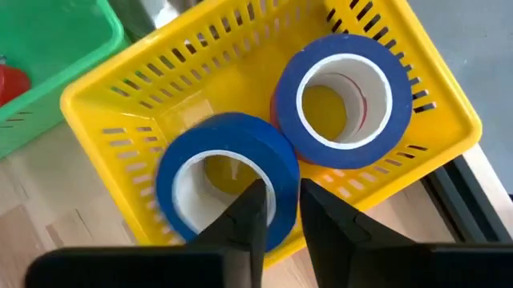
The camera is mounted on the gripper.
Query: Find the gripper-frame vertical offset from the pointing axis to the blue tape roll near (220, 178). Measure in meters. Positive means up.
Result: -0.020
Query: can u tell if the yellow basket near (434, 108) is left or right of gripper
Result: right
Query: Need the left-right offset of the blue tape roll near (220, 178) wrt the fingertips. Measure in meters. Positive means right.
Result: -0.036
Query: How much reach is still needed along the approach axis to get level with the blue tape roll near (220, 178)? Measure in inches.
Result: 1.9
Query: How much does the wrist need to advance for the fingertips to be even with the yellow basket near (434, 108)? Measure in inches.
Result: 0.7
